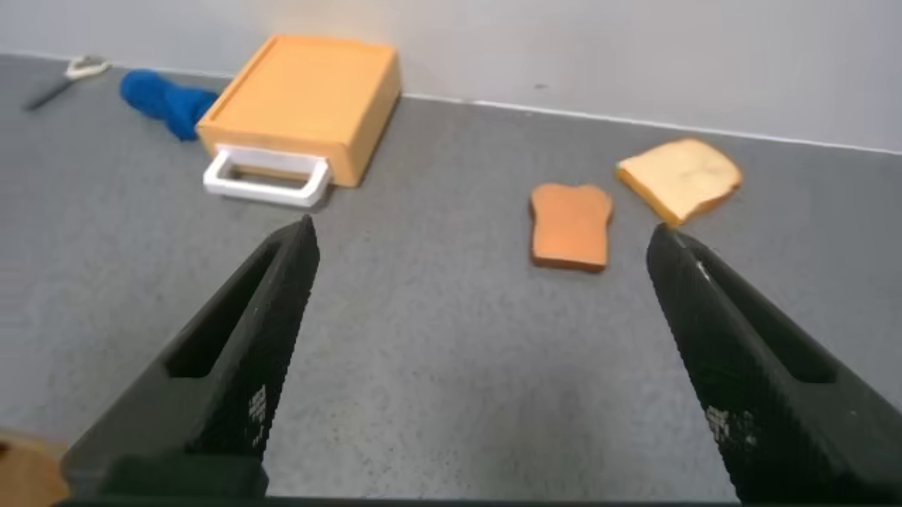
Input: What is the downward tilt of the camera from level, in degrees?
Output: 54
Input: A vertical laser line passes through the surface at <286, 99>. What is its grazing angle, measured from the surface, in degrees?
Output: 90
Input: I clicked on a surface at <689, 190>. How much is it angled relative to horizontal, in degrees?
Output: 0
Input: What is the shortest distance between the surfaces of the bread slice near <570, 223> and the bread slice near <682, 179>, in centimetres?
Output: 4.7
